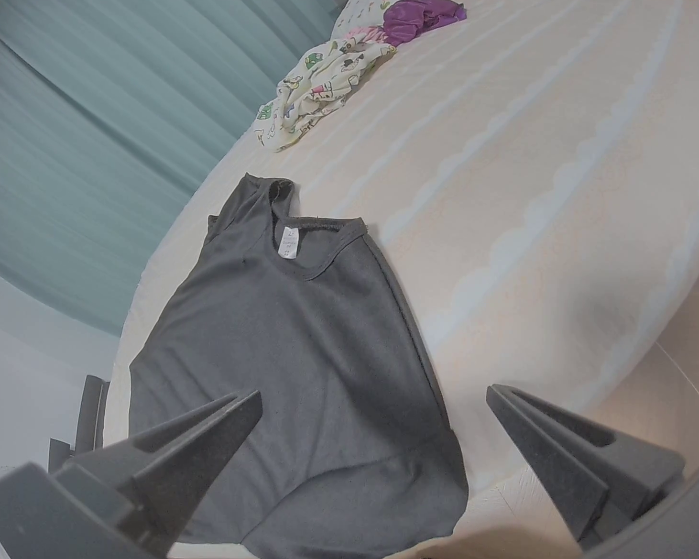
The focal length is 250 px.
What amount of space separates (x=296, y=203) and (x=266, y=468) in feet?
0.857

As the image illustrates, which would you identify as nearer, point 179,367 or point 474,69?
point 474,69

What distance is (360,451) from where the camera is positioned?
11.4 centimetres

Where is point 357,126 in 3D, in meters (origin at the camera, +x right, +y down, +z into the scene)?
(0.008, -0.195, 0.286)

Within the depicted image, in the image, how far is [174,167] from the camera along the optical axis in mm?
1322

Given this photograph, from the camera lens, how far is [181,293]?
418mm

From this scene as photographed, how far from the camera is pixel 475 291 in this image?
11.4 centimetres

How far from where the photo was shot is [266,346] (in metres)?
0.194

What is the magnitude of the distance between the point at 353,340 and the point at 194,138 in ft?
5.696

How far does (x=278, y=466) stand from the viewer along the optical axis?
0.456 feet

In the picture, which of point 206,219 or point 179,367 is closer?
point 179,367

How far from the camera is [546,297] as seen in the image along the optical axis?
92mm

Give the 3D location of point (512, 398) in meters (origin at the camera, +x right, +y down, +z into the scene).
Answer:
(0.056, 0.042, 0.071)

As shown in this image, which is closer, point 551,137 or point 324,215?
point 551,137

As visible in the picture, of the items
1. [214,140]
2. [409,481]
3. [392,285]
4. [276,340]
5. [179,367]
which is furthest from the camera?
[214,140]

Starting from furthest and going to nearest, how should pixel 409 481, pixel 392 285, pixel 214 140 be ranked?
pixel 214 140, pixel 392 285, pixel 409 481

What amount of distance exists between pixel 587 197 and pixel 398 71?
357 mm

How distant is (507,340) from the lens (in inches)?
3.83

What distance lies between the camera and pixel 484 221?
12.5cm

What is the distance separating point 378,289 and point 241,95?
1679 mm

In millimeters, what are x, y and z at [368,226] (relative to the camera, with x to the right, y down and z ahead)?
(14, -40, 188)

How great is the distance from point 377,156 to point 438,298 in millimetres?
165

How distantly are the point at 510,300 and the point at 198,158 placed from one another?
5.935 ft
